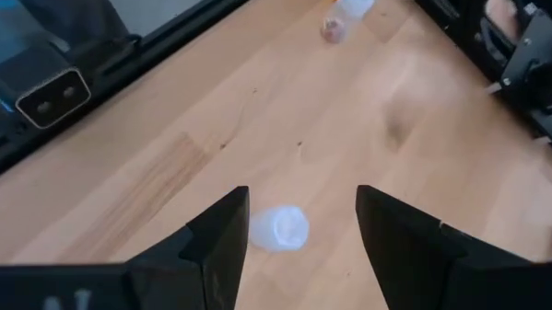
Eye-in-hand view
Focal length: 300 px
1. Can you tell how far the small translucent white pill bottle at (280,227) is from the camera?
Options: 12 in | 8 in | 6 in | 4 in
8 in
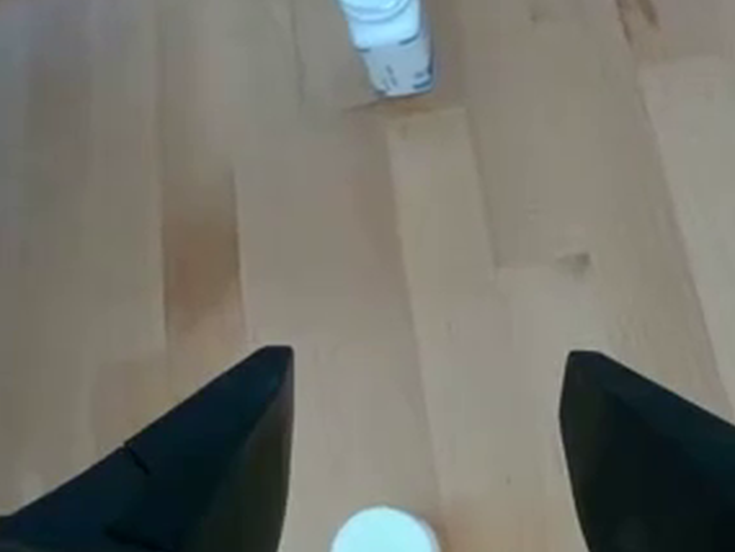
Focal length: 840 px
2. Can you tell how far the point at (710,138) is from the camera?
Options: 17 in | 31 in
17 in
